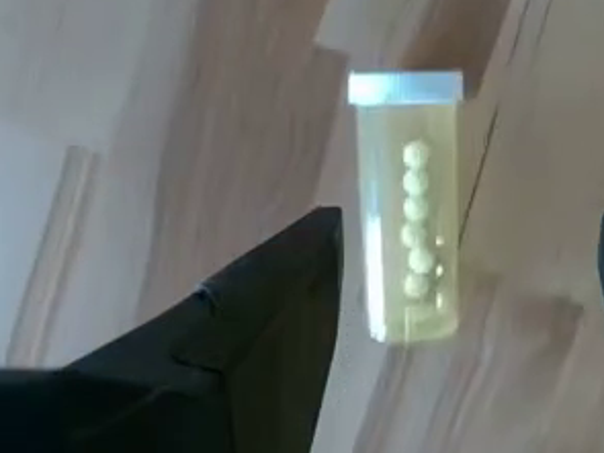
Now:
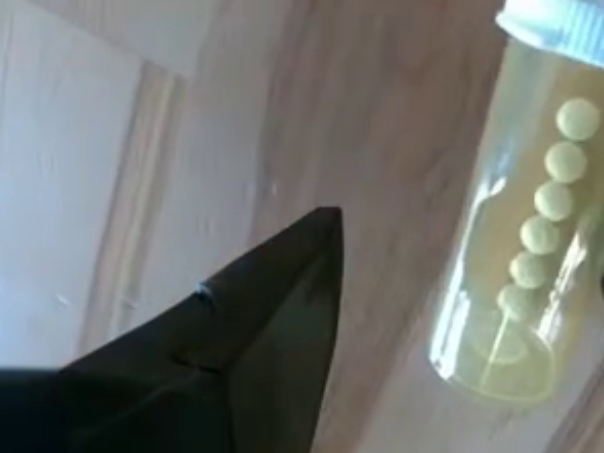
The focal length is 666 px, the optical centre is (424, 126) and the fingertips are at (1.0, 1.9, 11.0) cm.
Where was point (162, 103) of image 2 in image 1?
[82, 174]
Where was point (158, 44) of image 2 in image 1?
[81, 133]
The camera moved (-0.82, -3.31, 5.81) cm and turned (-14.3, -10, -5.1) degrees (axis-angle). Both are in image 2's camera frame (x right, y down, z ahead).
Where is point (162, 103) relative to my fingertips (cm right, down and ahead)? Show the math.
Match in image 1: (82, 174)
Lens distortion: small
Without the rotation = (82, 174) rotated by (14.3, 10, 5.1) degrees = (218, -16)
Parallax in y = -16 - 103 = -119 px
Pixels from centre = -16 - 126 = -142 px
Depth = (focal length * move down - pixels from centre * move ahead) / parallax = (666 * (-3.31) - (-142) * 5.81) / (-119) = (-2204.46 - (-825.02)) / (-119) = -1379.44 / (-119) = 11.6 cm
Right of the camera = (x - centre x) * depth / focal length = (162 - 424) * 11.6 / 666 = -4.6 cm
Down from the camera = (y - centre y) * depth / focal length = (103 - 126) * 11.6 / 666 = -0.4 cm
From the fingertips = (right, down, depth) - fingertips = (-4.6, -0.4, 11.6) - (1.0, 1.9, 11.0) = (-5.6, -2.3, 0.6) cm
Between the fingers? no
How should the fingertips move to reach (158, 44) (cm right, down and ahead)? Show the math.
Match in image 1: (81, 133)
Lens distortion: small
Without the rotation = (81, 133) rotated by (14.3, 10, 5.1) degrees = (217, -56)
Parallax in y = -56 - 44 = -100 px
Pixels from centre = -56 - 126 = -182 px
Depth = (focal length * move down - pixels from centre * move ahead) / parallax = (666 * (-3.31) - (-182) * 5.81) / (-100) = (-2204.46 - (-1057.42)) / (-100) = -1147.04 / (-100) = 11.5 cm
Right of the camera = (x - centre x) * depth / focal length = (158 - 424) * 11.5 / 666 = -4.6 cm
Down from the camera = (y - centre y) * depth / focal length = (44 - 126) * 11.5 / 666 = -1.4 cm
From the fingertips = (right, down, depth) - fingertips = (-4.6, -1.4, 11.5) - (1.0, 1.9, 11.0) = (-5.6, -3.3, 0.5) cm
Between the fingers? no
